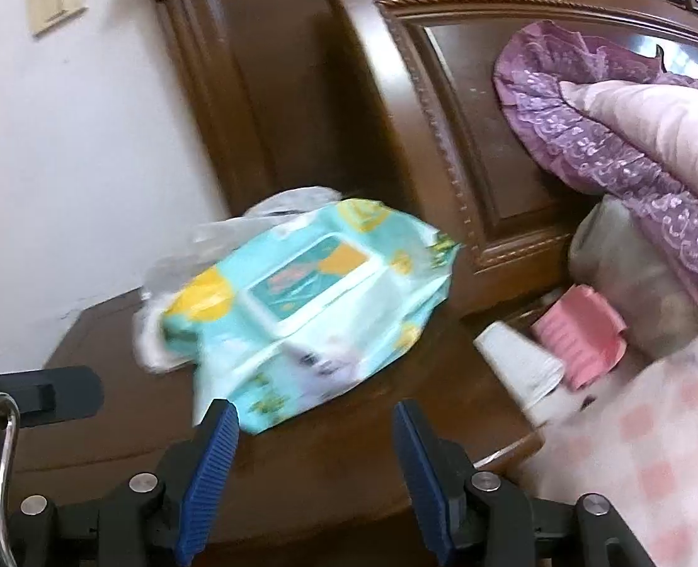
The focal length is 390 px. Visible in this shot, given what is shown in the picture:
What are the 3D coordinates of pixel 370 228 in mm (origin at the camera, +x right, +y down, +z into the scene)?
(16, -42, 299)

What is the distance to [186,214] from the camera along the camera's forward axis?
19.03 inches

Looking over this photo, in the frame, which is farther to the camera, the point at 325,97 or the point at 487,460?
the point at 325,97

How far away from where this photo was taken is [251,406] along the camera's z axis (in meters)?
0.212

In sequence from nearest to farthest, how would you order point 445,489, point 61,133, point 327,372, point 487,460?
point 445,489, point 487,460, point 327,372, point 61,133

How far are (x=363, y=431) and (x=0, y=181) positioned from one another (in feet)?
1.984

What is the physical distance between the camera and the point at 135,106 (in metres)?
0.407

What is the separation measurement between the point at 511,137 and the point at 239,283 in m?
0.275

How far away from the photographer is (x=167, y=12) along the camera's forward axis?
1.078ft

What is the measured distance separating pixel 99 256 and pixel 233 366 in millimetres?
409

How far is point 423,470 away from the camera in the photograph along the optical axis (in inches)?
3.02

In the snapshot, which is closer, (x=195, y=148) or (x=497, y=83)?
(x=497, y=83)

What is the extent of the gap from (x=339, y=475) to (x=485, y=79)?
0.352 meters

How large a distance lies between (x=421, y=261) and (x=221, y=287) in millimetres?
143

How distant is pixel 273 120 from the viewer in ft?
1.402

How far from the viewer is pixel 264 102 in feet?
1.364

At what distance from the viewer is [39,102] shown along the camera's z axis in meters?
0.364

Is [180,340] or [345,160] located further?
[345,160]

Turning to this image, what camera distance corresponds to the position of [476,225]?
32.9 centimetres

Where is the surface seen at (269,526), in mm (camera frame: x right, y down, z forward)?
(-37, 117, 160)

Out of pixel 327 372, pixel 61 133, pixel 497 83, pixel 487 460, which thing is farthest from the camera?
pixel 61 133

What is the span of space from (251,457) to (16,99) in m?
0.562

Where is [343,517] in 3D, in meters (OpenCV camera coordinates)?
(-0.001, 0.108, 0.158)
